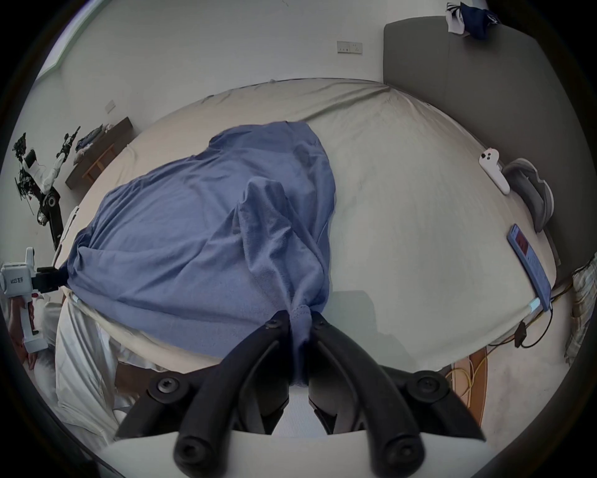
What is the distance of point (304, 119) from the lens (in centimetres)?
37.2

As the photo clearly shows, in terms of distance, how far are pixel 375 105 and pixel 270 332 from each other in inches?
26.01

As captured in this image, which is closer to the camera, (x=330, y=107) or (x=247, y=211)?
(x=247, y=211)

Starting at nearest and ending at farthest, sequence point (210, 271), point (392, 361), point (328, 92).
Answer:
point (392, 361)
point (210, 271)
point (328, 92)

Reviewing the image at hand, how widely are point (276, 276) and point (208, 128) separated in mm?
571

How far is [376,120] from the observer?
0.35 metres

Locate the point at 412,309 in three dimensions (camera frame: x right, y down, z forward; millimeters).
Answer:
(106, 65, 134)

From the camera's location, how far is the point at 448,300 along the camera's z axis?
13.0cm

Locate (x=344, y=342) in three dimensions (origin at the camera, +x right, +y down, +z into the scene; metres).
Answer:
(0.022, 0.048, 0.072)

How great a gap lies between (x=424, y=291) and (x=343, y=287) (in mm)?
85

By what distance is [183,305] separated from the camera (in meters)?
0.14

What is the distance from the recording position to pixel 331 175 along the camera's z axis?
0.22m

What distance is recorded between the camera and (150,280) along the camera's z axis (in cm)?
15.8

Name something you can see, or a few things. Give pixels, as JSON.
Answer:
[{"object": "padded grey headboard", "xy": [484, 80]}]

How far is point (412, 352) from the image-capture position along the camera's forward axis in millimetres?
113

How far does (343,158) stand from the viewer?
26.0 centimetres

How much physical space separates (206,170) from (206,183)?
0.146ft

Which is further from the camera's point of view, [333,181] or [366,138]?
[366,138]
